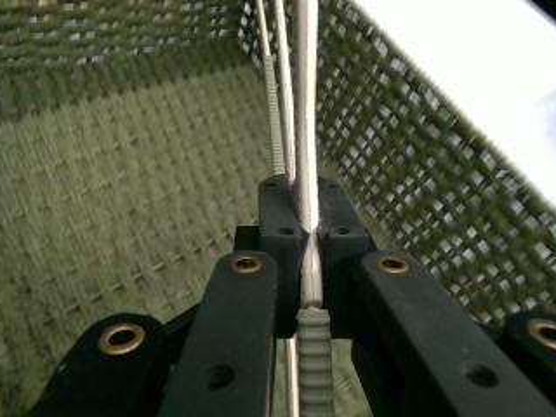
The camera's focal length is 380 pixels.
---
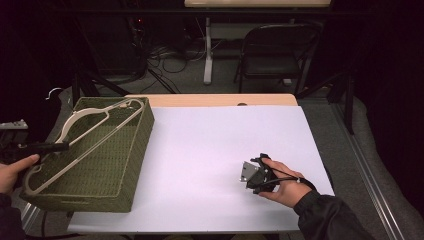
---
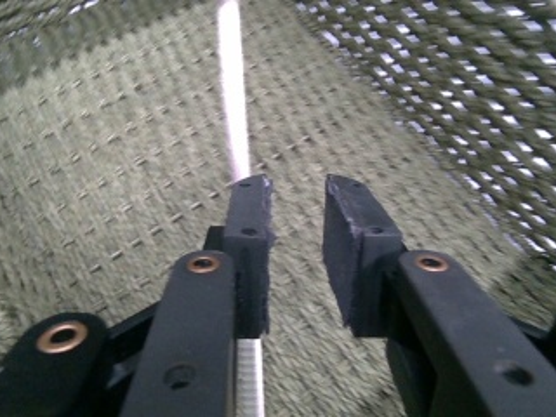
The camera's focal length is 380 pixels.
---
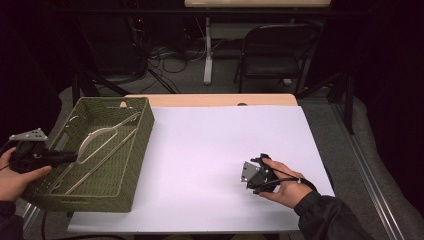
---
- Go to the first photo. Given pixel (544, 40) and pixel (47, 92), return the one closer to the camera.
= pixel (47, 92)
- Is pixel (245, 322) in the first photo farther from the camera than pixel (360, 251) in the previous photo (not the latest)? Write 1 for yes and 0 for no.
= 0
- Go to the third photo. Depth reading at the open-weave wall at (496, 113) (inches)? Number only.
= 8.2
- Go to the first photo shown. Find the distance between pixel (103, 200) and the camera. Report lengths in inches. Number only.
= 10.0
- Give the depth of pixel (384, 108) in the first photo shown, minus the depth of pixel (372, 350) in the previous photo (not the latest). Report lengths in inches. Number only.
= 2.2
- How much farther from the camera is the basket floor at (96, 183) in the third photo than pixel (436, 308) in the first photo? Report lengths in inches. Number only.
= 6.7
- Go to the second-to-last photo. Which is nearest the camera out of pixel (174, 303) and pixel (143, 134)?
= pixel (174, 303)
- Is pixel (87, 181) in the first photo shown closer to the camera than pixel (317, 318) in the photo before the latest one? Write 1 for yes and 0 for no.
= 0
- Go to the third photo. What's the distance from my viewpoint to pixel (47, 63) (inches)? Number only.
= 10.4
